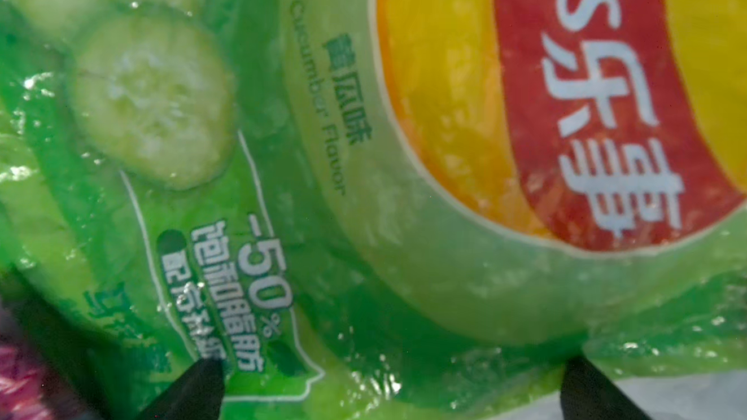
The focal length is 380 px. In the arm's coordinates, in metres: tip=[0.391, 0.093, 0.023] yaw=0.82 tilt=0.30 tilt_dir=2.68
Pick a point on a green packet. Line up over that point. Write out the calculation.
Green packet: pixel (389, 119)
Where the gripper would land: (385, 378)
Gap right in the image: about 0.001 m
Gap up in the image: about 0.060 m
Image right, in the arm's axes = (cos(yaw), sin(yaw)) = (cos(0.82), sin(0.82)) = (0.682, 0.731)
Image up, in the arm's axes = (-sin(yaw), cos(yaw)) = (-0.731, 0.682)
Move = gap right * image right + gap up * image up = 0.001 * (0.682, 0.731) + 0.060 * (-0.731, 0.682) = (-0.043, 0.042) m
Target = tip + move = (0.391, 0.093) + (-0.043, 0.042) = (0.348, 0.135) m
Distance to move = sqrt((-0.043)^2 + 0.042^2) = 0.060 m
Already lined up (within 0.02 m)? 0.060 >= 0.02, so no
